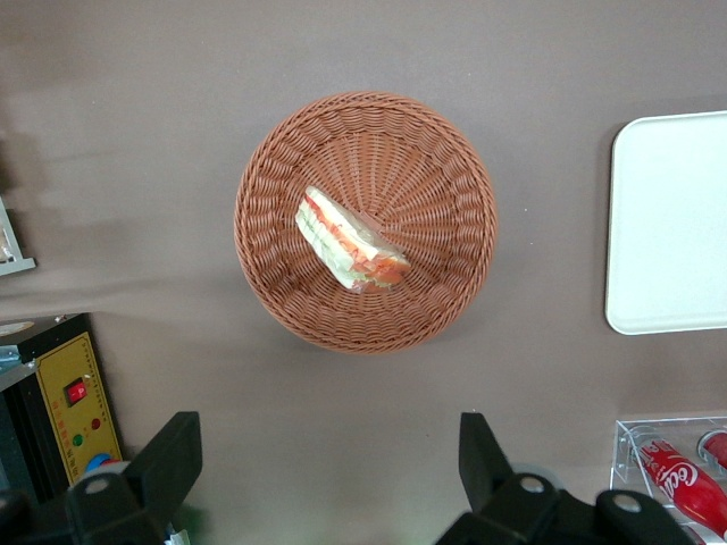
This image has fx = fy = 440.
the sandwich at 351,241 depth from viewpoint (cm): 44
